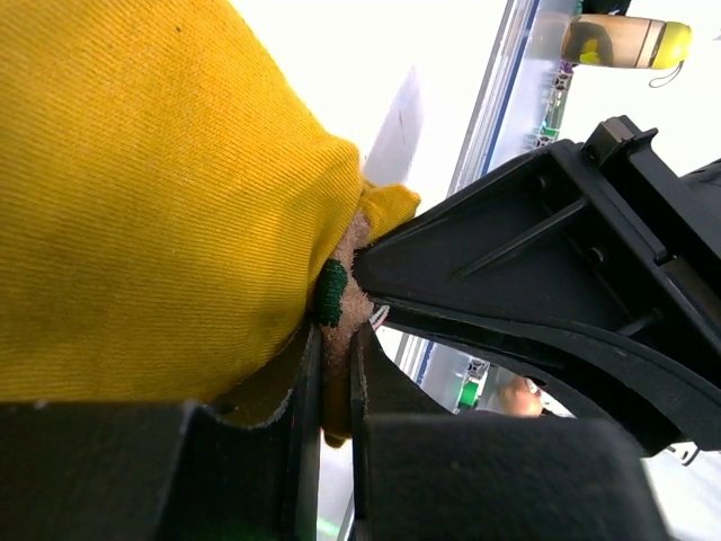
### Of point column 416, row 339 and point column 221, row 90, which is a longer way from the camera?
Point column 416, row 339 is further.

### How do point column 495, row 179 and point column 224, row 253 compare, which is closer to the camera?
The closer one is point column 224, row 253.

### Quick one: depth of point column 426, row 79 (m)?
Estimated at 0.194m.

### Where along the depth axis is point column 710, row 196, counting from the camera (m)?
The camera is 0.147m from point column 710, row 196.

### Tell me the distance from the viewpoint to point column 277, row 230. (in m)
Somewhere near 0.108m.

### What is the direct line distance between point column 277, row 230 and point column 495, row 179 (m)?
Roughly 0.077m.

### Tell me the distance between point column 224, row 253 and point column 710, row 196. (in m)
I get 0.158m.

